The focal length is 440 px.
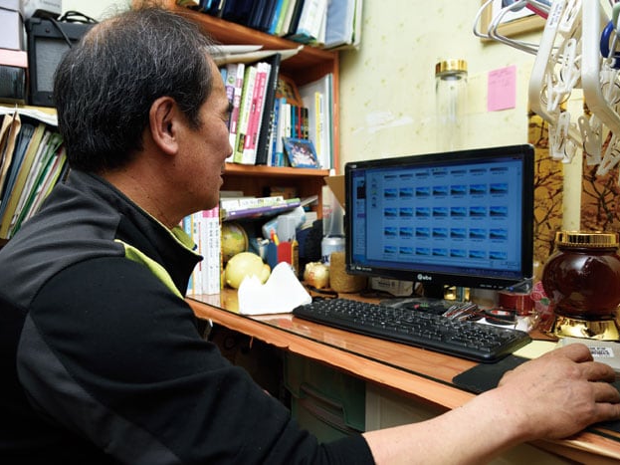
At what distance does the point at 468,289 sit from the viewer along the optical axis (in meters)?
1.16

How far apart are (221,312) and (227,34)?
3.02ft

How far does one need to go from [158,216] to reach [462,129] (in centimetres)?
100

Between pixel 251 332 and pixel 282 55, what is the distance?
1.00 m

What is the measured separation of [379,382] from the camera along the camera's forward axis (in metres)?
0.67

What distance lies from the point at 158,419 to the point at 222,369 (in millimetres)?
76

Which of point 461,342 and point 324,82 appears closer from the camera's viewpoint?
point 461,342

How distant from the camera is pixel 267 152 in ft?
4.94

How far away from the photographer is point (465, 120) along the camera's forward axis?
53.4 inches

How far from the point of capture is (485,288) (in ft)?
3.21

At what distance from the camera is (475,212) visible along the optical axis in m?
1.01

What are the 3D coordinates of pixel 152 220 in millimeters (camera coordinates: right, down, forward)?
(-229, -17, 648)

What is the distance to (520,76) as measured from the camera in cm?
122

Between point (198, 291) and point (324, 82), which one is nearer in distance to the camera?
point (198, 291)

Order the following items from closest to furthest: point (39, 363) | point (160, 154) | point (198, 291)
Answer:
point (39, 363) < point (160, 154) < point (198, 291)

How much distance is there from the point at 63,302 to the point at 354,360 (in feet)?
1.52

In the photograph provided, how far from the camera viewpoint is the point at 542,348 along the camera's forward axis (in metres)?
0.77

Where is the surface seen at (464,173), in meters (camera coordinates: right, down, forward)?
(0.36, -0.14, 1.02)

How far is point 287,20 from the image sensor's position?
151cm

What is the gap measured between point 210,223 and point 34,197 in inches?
18.6

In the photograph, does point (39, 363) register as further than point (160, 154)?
No

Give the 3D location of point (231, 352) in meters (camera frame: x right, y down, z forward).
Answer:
(-0.25, 0.38, 1.42)

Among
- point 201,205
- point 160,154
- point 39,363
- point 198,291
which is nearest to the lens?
point 39,363
